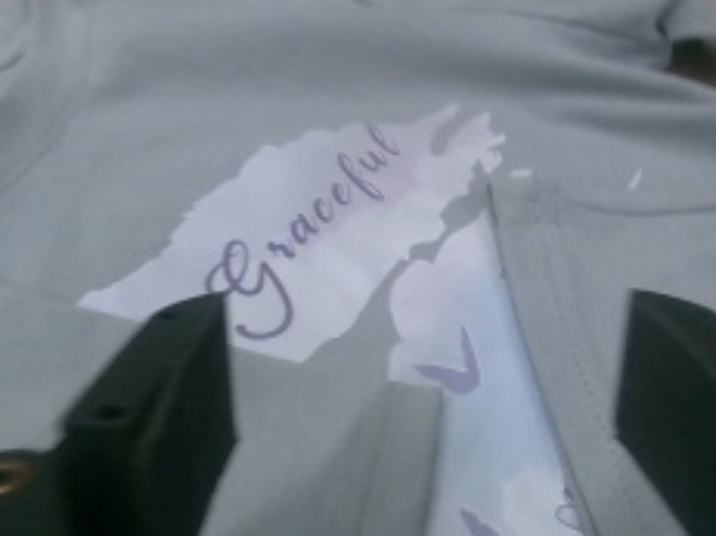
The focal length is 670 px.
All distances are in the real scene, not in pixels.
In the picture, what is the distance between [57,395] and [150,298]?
32 millimetres

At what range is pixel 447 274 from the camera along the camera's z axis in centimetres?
17.9

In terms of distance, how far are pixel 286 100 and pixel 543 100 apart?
83 millimetres

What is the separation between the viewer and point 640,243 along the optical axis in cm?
18.7

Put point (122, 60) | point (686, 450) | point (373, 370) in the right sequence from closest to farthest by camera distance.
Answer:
point (686, 450) → point (373, 370) → point (122, 60)

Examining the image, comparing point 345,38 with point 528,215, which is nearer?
point 528,215

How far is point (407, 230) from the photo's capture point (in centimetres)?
18.8

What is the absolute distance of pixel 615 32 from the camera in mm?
220

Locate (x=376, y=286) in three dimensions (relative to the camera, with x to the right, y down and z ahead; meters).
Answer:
(0.005, 0.005, 0.175)

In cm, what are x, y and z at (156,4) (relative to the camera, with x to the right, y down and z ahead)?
(-6.9, -9.1, 23.5)

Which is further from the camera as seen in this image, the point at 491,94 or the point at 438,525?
the point at 491,94

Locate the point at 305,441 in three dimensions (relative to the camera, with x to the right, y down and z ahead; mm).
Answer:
(-12, 39, 148)

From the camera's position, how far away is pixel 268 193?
19.5 cm

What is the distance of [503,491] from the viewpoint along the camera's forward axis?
0.467 ft

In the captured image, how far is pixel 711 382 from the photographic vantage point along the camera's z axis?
0.252 feet

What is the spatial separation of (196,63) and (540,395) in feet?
0.484

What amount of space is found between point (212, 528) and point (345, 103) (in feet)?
0.453

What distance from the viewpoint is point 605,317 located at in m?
0.170

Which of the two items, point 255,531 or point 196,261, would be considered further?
point 196,261

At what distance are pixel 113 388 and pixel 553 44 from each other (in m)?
0.191

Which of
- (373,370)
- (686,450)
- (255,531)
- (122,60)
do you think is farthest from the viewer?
(122,60)

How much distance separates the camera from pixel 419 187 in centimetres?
19.8

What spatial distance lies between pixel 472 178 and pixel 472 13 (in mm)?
64
